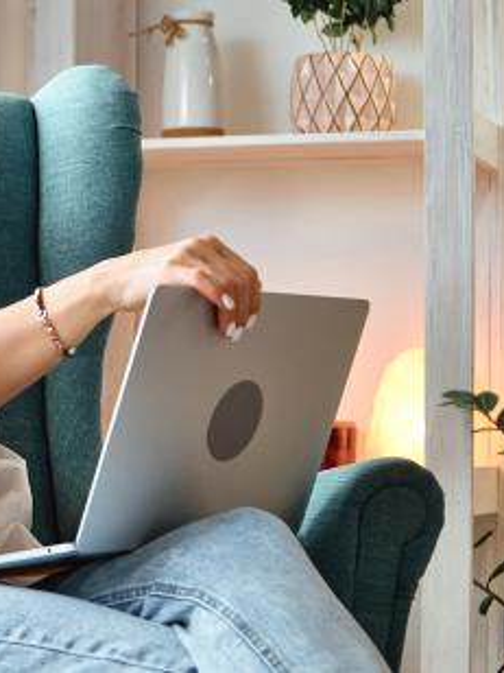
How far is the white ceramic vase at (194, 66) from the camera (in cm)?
295.5
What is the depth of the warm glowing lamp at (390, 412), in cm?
276.2
